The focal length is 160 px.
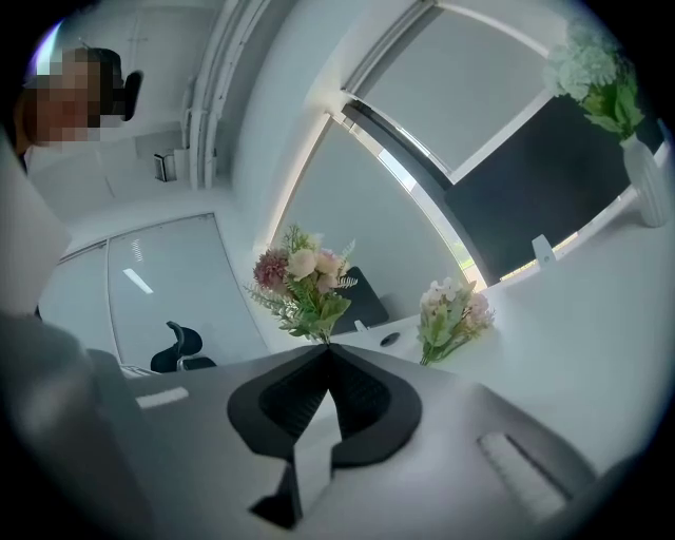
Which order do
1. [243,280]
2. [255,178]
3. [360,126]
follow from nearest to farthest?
[360,126] → [255,178] → [243,280]

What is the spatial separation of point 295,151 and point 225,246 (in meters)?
1.10

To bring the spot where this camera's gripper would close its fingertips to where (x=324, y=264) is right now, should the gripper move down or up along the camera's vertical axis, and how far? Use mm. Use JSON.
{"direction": "up", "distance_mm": 56}

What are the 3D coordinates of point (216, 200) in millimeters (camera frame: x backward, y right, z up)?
(-1474, -1334, 743)

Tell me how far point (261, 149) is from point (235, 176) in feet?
2.56

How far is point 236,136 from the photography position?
4.008ft

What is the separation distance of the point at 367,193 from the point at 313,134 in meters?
0.50

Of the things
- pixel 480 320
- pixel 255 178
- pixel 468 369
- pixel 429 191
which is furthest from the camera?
pixel 255 178

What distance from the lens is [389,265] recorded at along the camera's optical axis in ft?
2.18

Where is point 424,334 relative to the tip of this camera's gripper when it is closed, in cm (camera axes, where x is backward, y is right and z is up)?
(-15.1, 17.1, -7.2)

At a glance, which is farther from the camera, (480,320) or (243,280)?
(243,280)

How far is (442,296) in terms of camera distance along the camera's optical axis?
0.864 ft

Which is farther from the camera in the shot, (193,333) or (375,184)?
(193,333)

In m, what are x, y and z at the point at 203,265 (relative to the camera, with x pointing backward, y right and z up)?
(-1.183, -1.181, 0.014)

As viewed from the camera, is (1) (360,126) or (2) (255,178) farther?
(2) (255,178)

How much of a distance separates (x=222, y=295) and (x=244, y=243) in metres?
0.56

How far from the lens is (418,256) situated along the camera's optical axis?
565mm

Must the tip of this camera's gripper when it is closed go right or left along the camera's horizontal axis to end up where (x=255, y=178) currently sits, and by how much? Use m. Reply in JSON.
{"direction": "left", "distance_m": 0.603}

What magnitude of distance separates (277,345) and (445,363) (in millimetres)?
1308

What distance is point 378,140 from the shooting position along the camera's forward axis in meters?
0.61

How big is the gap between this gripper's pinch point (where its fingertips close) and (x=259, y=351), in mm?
1368

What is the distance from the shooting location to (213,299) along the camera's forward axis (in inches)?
44.52

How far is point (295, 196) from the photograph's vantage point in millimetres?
1007

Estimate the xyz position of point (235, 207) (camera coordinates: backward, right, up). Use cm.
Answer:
(-156.4, -112.2, 67.3)

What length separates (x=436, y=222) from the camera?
51.2cm

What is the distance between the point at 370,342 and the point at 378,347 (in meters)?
0.07

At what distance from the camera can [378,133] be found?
1.962 ft
